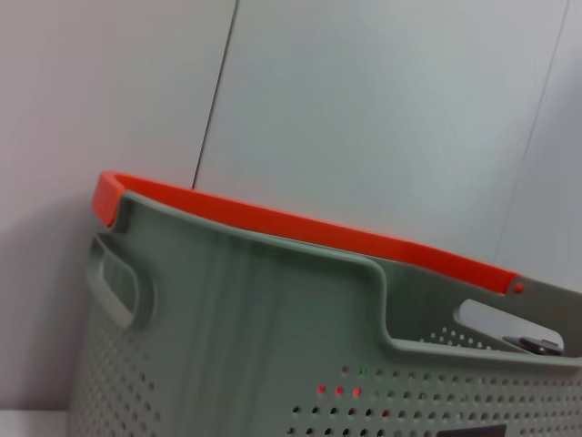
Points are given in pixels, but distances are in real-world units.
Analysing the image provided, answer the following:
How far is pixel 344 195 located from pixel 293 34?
163mm

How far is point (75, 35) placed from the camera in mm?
422

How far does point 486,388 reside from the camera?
0.307m

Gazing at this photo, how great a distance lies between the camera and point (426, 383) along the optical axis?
11.21 inches

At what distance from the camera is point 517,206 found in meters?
0.687

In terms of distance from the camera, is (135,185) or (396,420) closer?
(396,420)

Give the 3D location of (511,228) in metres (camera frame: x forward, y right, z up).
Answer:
(0.689, 0.279, -0.007)

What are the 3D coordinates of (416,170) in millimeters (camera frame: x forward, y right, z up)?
(600, 141, 56)

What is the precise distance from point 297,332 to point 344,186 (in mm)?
332

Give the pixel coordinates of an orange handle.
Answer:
[300,232]

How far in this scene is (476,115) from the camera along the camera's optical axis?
62.5cm

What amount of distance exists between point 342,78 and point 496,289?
0.247 metres

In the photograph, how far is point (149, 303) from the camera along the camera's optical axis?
27.9 cm

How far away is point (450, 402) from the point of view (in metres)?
0.296

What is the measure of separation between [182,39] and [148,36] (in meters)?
0.028

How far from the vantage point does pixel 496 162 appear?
0.656 meters

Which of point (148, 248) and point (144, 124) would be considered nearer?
point (148, 248)

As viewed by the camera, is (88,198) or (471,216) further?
(471,216)
